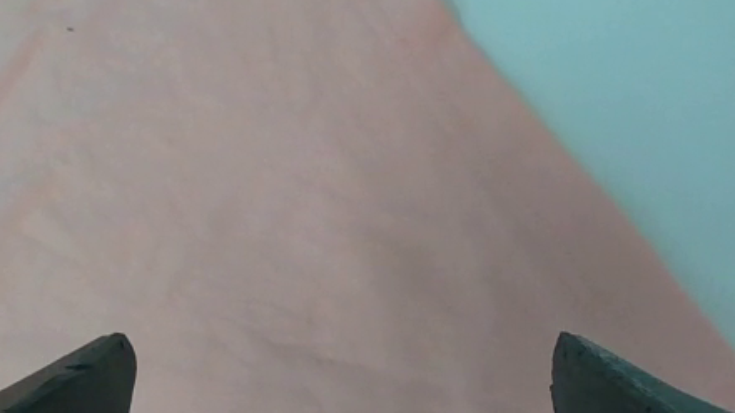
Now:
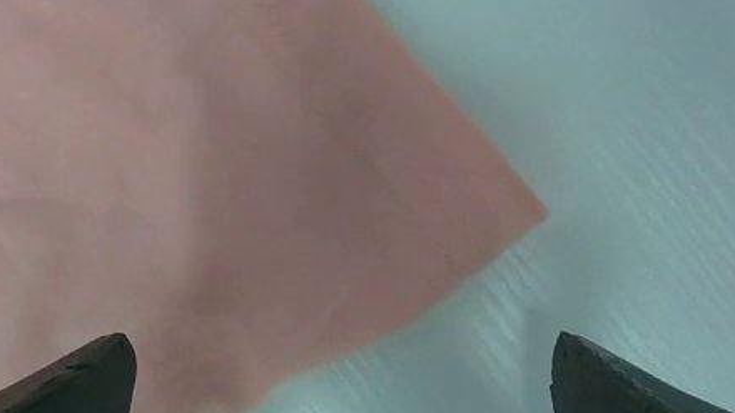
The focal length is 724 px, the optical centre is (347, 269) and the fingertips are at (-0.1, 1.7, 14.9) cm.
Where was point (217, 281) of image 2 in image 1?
out of view
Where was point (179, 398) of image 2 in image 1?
out of view
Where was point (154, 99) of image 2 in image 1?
[458, 300]
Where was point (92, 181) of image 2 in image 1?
[399, 356]
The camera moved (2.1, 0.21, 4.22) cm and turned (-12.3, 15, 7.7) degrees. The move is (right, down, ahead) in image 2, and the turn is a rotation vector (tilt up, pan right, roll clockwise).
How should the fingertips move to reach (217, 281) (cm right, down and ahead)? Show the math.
In image 1: out of view, so can't triangulate
Depth by eye ≈ 17.7 cm
Right of the camera = (x − centre x) × depth ÷ focal length = (217 − 347) × 17.7 ÷ 724 = -3.2 cm
Down from the camera = (y − centre y) × depth ÷ focal length = (281 − 269) × 17.7 ÷ 724 = 0.3 cm
Offset = (right, down, depth) − fingertips = (-3.2, 0.3, 17.7) − (-0.1, 1.7, 14.9) = (-3.1, -1.4, 2.8) cm
Between the fingers? no
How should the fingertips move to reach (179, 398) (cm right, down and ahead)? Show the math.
In image 1: out of view, so can't triangulate
Depth by eye ≈ 18.0 cm
Right of the camera = (x − centre x) × depth ÷ focal length = (179 − 347) × 18.0 ÷ 724 = -4.2 cm
Down from the camera = (y − centre y) × depth ÷ focal length = (398 − 269) × 18.0 ÷ 724 = 3.2 cm
Offset = (right, down, depth) − fingertips = (-4.2, 3.2, 18.0) − (-0.1, 1.7, 14.9) = (-4.1, 1.5, 3.1) cm
Between the fingers? no
